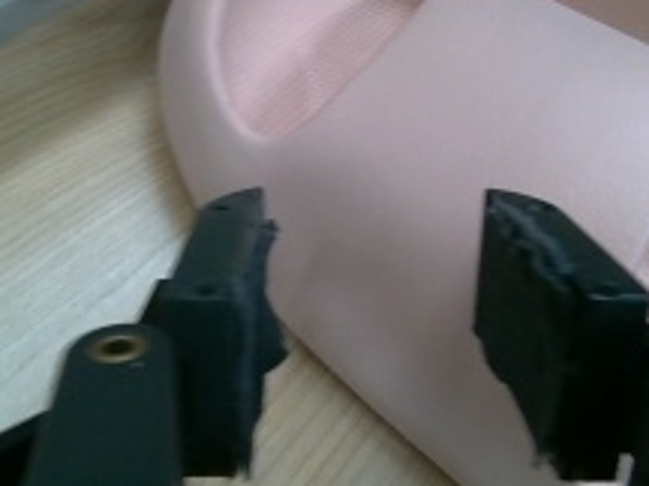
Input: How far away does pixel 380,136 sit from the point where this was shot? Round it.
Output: 0.15 m.
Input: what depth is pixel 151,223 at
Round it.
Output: 0.18 m.
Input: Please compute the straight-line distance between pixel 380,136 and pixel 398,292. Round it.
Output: 0.04 m.
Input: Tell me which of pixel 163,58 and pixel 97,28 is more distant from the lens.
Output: Pixel 97,28.
